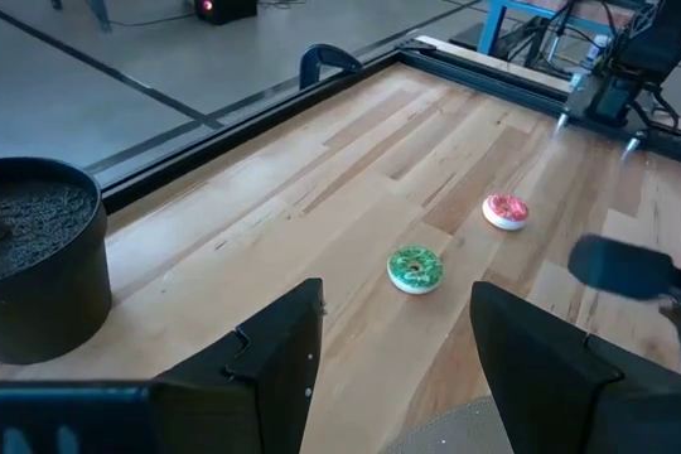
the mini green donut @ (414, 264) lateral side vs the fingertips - Right
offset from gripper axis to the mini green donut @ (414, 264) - Right 0.029 m, down 0.095 m
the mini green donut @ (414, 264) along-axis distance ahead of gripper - 0.232 m
